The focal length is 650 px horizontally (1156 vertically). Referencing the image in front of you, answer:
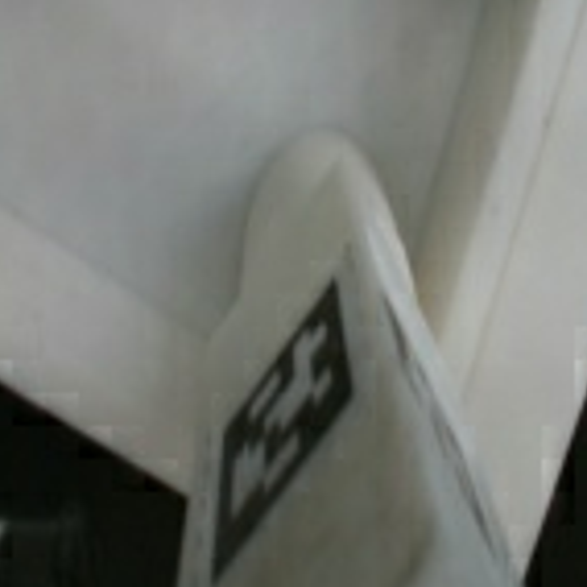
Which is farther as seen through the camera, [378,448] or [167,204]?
[167,204]

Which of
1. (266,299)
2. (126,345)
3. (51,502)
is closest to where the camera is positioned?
(266,299)

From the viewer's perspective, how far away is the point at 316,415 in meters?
0.076

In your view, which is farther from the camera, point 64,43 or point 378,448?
point 64,43

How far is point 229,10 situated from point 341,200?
0.148ft

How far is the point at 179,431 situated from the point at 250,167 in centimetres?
3.6

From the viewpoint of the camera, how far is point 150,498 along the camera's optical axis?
15.6cm

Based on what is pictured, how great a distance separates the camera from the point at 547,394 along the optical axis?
0.123 meters

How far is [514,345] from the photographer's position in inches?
4.77

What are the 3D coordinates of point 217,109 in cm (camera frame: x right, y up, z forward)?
(-1.6, 2.2, 13.8)

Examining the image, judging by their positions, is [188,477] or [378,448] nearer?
[378,448]

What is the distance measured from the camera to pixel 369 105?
0.138m

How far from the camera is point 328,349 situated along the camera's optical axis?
8.1cm

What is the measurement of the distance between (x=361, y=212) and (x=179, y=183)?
0.055 m

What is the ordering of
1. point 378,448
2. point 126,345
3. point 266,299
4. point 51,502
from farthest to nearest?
point 51,502
point 126,345
point 266,299
point 378,448

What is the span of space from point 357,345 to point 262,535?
1.6 cm

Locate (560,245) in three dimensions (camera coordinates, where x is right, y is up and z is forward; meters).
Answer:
(0.048, 0.005, 0.117)

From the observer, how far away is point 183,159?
5.51 inches

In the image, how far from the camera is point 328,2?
13.4 centimetres

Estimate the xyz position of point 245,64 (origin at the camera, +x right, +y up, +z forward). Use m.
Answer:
(-0.010, 0.027, 0.136)

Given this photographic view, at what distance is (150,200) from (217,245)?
0.015 meters

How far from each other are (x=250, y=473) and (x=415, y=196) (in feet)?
0.238

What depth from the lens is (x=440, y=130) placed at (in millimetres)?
140
